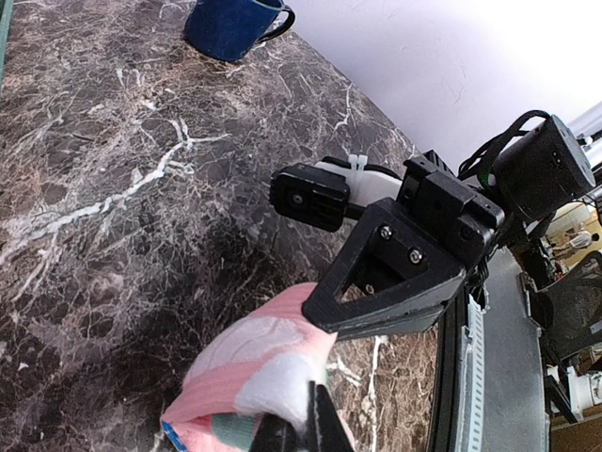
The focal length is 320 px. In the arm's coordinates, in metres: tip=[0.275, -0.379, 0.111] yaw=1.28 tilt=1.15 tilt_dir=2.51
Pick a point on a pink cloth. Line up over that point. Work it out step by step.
Pink cloth: pixel (258, 367)
Going straight down, the gripper lands at: (195, 407)
Error right in the picture ≈ -0.010 m (measured in the arm's xy plane; from this camera angle, the point appears right of the landing spot)
Error up in the picture ≈ 0.010 m
Picture right, in the arm's axes = (cos(yaw), sin(yaw)) = (cos(1.28), sin(1.28)) = (0.287, 0.958)
Picture up, in the arm's axes = (-sin(yaw), cos(yaw)) = (-0.958, 0.287)
Move = error right × picture right + error up × picture up = -0.010 × (0.287, 0.958) + 0.010 × (-0.958, 0.287) = (-0.012, -0.007) m
Target = tip + move = (0.275, -0.379) + (-0.012, -0.007) = (0.263, -0.386) m
Length of the move = √((-0.012)² + (-0.007)²) = 0.014 m
Already lined up (within 0.02 m)? 0.014 < 0.02, so yes
